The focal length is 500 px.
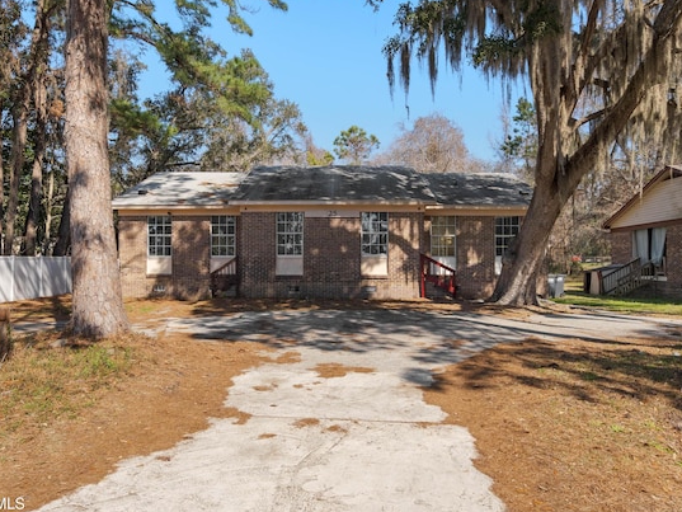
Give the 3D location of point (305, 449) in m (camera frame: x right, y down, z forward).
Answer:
(-0.31, 1.68, 4.34)

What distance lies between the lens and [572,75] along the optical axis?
12625mm

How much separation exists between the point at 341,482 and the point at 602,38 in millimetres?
12920

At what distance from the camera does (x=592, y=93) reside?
562 inches

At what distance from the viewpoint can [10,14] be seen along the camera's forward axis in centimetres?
2067

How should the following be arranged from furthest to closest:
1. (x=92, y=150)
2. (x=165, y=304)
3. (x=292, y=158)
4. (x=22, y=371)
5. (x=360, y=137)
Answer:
(x=360, y=137)
(x=292, y=158)
(x=165, y=304)
(x=92, y=150)
(x=22, y=371)

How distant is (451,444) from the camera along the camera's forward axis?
14.8ft

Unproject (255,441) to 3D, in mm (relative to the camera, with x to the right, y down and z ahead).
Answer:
(-775, 1686, 4527)

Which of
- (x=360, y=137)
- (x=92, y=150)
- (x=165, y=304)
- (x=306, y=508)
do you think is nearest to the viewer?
(x=306, y=508)

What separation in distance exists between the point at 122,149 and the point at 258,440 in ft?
89.7

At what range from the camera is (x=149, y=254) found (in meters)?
18.3

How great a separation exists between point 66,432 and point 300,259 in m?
12.6

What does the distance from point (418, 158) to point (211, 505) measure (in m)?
40.7

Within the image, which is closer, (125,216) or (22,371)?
(22,371)

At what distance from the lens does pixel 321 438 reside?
458 cm

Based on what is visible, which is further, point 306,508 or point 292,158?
point 292,158

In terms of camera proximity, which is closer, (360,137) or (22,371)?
(22,371)

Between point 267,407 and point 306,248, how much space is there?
38.3ft

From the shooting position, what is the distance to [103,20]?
7.92 metres

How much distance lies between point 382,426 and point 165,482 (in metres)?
2.12

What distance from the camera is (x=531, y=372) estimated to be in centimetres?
675

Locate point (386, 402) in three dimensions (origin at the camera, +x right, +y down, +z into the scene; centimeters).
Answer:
(52, 167, 574)

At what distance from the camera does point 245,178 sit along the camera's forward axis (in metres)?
19.7
